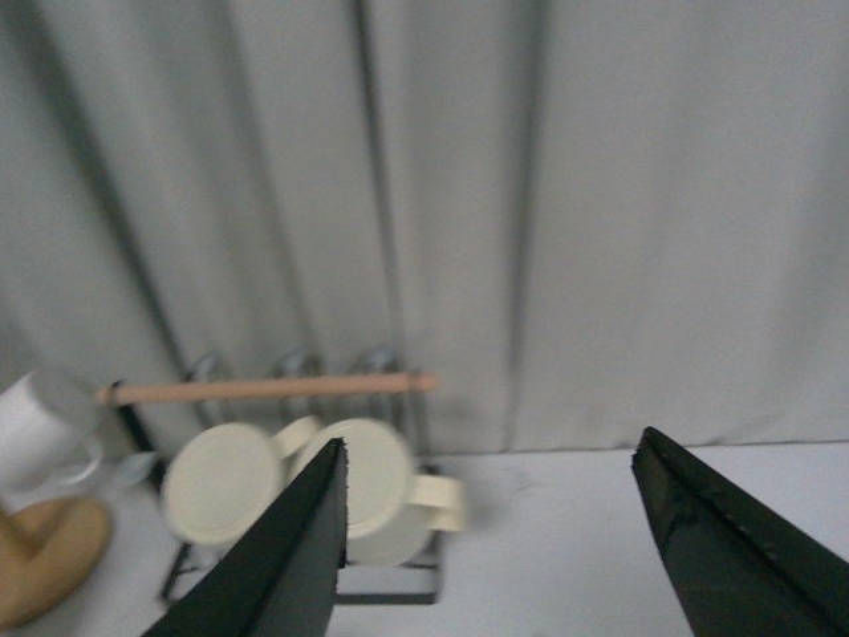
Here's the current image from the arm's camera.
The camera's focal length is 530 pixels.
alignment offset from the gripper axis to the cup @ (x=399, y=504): left by 2 cm, then down by 16 cm
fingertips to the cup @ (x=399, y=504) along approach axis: 13 cm
